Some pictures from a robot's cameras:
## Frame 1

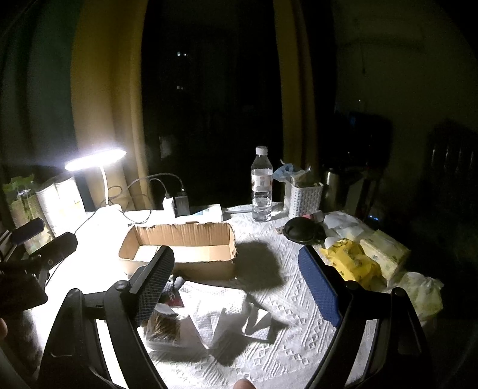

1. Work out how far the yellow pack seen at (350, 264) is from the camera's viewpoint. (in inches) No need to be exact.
Approximately 12 inches
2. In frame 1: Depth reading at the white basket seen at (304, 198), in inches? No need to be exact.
Approximately 21 inches
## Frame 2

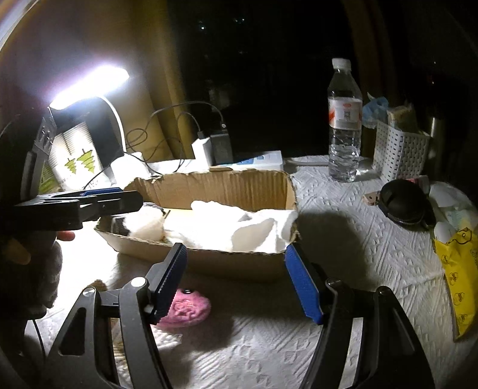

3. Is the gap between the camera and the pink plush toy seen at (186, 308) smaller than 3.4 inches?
No
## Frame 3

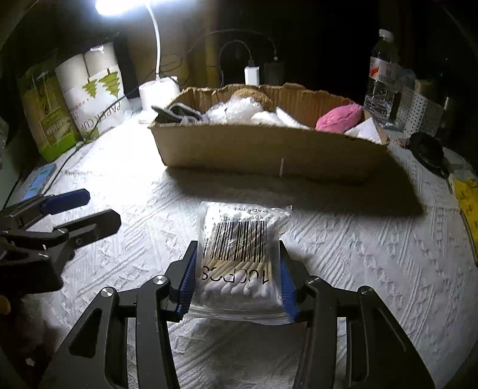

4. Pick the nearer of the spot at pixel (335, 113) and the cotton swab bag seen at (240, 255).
The cotton swab bag seen at (240, 255)
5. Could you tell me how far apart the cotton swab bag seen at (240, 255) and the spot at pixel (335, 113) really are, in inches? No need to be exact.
Approximately 8 inches
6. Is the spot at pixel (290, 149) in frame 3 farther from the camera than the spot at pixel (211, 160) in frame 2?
No
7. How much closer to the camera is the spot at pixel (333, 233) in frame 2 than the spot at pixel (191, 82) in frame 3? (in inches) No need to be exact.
11 inches
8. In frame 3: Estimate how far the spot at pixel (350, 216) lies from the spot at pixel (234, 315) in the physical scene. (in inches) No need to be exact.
Approximately 6 inches
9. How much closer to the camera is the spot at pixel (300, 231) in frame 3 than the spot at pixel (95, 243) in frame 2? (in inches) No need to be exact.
4 inches
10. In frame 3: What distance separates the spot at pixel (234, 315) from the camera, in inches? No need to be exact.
Approximately 3 inches
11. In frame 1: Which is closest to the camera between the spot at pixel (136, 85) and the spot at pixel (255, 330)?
The spot at pixel (255, 330)
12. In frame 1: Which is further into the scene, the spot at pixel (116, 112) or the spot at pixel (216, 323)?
The spot at pixel (116, 112)
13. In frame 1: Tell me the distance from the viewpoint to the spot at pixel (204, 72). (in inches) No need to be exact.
Approximately 28 inches
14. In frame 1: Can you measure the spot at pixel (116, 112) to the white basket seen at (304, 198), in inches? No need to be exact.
Approximately 28 inches
